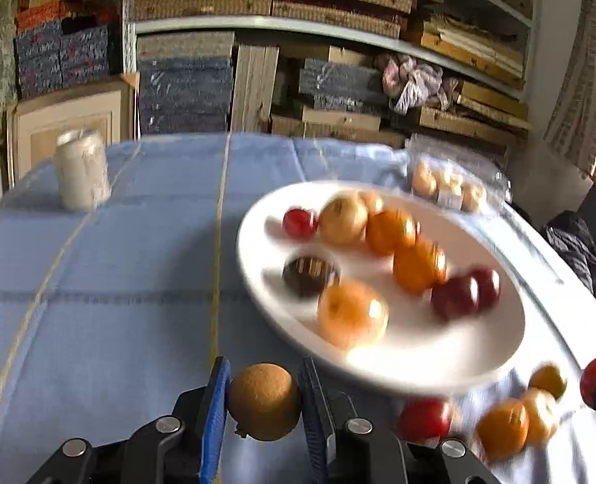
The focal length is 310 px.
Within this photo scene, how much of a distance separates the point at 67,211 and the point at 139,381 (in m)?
0.26

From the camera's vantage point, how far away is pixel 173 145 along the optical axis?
0.50 m

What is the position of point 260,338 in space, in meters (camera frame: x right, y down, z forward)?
(-0.025, 0.065, 0.203)

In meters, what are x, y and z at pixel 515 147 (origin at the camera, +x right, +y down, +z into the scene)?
(1.171, -0.546, 1.332)

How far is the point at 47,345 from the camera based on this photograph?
0.527 feet

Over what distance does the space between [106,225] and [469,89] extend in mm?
1513

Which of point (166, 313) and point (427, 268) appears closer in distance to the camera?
point (166, 313)

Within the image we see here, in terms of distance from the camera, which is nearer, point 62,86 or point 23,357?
point 23,357

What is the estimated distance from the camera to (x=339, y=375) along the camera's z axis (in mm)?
187

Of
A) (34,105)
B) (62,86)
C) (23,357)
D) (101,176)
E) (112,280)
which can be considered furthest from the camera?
(62,86)

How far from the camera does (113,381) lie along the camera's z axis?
0.506 feet

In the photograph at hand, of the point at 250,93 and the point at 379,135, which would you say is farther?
the point at 379,135

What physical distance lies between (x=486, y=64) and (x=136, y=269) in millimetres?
1628

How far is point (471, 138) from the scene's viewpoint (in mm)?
1309

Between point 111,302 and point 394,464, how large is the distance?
8.79 inches

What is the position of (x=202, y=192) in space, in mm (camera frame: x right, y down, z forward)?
(-115, -63, 369)

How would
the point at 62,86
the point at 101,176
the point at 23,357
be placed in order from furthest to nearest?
the point at 62,86 > the point at 101,176 > the point at 23,357

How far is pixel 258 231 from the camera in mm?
262

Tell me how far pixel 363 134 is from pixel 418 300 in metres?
1.21

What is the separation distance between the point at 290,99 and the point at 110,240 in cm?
123.3

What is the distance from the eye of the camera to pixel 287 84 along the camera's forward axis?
50.52 inches

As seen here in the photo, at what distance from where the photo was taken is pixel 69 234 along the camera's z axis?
0.27m

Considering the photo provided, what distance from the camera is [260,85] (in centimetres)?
119.5
